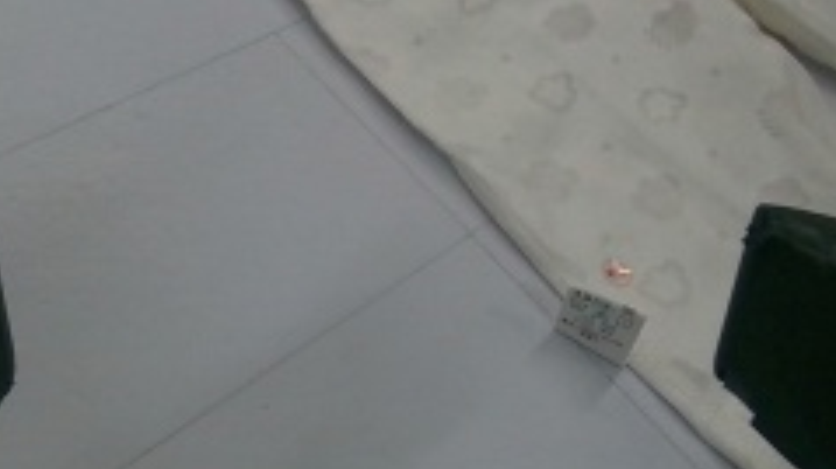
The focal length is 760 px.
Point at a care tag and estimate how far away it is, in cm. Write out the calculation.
Pixel: (599, 320)
Opposite edges: (562, 312), (636, 342)
Size in the image = √((636 − 562)² + (342 − 312)²) = 80 px
Real size ≈ 1.9 cm
Depth = focal length × real size ÷ size in the image = 760 × 1.9 ÷ 80 = 18.1 cm
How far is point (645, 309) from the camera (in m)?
0.206
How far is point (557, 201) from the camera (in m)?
0.220
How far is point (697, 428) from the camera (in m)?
0.191
